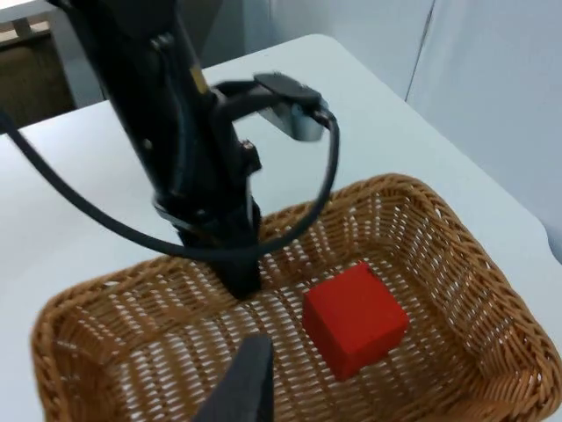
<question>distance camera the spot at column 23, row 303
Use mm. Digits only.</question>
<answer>557</answer>
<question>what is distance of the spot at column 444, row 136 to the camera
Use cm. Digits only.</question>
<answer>74.0</answer>
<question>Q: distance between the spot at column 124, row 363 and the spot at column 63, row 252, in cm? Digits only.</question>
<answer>18.9</answer>
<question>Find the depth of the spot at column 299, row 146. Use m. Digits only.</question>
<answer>0.715</answer>
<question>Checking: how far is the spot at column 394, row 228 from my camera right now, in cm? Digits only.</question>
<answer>52.5</answer>
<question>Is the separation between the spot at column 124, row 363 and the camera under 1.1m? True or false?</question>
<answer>true</answer>
